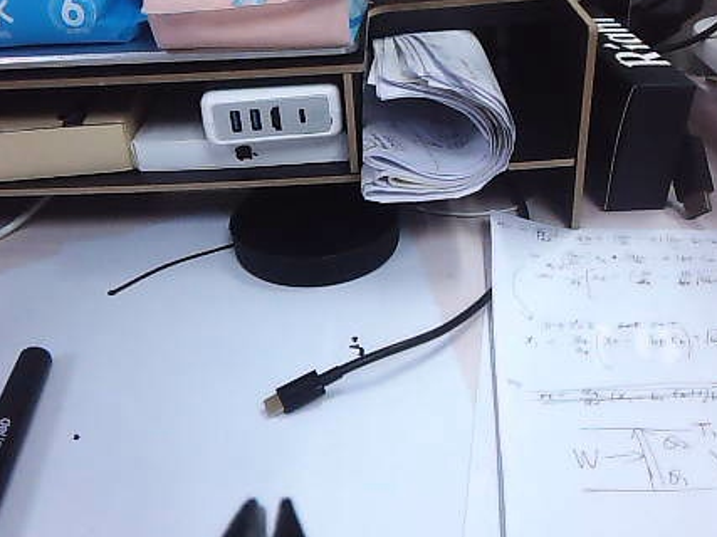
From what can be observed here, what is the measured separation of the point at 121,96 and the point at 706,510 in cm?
36.5

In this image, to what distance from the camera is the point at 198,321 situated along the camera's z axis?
39.0cm

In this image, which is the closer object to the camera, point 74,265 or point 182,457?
point 182,457

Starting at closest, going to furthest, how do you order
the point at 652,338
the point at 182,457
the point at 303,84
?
the point at 182,457 → the point at 652,338 → the point at 303,84

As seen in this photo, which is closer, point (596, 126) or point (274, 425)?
point (274, 425)

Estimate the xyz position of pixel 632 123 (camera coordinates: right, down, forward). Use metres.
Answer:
(0.148, -0.079, 0.413)

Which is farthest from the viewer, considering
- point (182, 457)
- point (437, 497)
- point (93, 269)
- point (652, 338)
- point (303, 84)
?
point (93, 269)

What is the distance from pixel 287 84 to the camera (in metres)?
0.405

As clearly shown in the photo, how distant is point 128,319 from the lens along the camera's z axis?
395 millimetres

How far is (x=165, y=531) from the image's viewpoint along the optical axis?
286 mm

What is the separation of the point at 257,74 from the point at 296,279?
110 mm

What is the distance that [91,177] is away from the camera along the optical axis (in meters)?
0.447

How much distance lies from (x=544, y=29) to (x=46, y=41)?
0.931 feet

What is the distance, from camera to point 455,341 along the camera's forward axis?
36.5 cm

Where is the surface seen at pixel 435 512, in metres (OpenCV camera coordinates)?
(0.028, 0.088, 0.285)

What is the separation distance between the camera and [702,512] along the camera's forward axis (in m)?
0.278

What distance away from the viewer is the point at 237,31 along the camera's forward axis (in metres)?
0.381

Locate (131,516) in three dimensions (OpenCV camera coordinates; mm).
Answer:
(-85, 92, 292)

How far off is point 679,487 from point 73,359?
0.270m

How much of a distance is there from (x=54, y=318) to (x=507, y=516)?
0.823 feet

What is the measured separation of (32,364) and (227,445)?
4.12 inches

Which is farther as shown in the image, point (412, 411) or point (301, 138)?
point (301, 138)

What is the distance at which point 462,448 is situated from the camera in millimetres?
310
